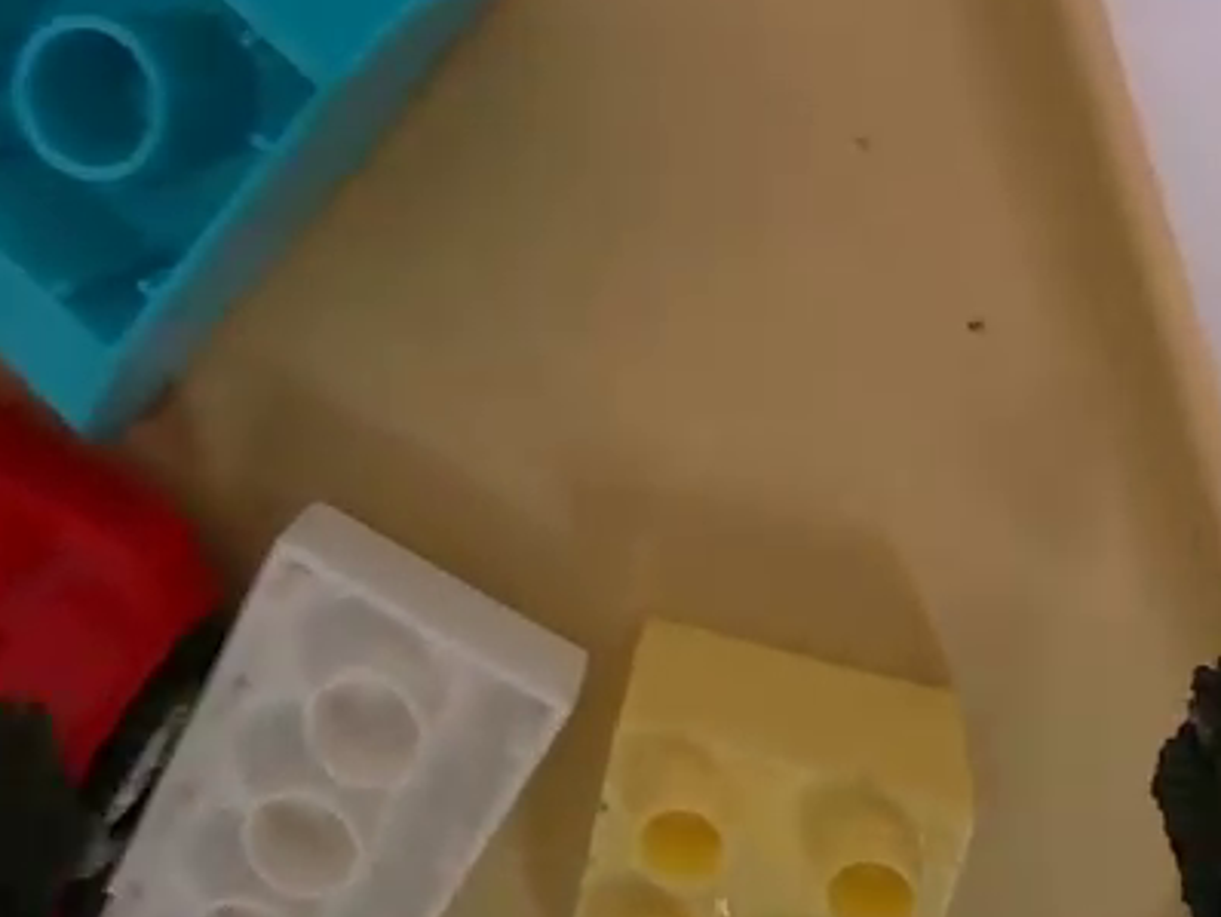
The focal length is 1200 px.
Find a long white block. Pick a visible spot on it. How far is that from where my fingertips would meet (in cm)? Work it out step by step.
Where the fingertips would meet: pixel (599, 768), depth: about 9.5 cm
Long white block: pixel (326, 765), depth: about 11.8 cm
Ahead = object depth - fingertip depth = 11.8 - 9.5 = 2.3 cm
Right of the fingertips: about -2.7 cm
Down from the fingertips: about 0.8 cm
Distance = sqrt(ahead^2 + right^2 + down^2) = sqrt(2.3^2 + (-2.7)^2 + 0.8^2) = 3.6 cm
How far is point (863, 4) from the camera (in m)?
0.106
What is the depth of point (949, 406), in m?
0.113
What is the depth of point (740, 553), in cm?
12.1
